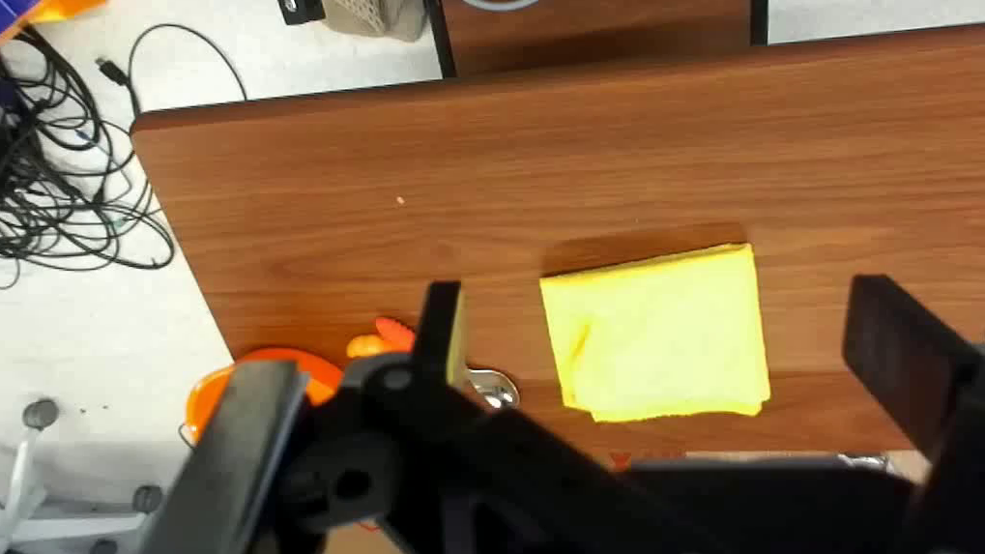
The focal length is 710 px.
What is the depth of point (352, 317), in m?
0.578
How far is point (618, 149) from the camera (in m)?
0.468
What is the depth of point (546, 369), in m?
0.582
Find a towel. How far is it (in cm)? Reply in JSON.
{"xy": [656, 317], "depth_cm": 51.7}
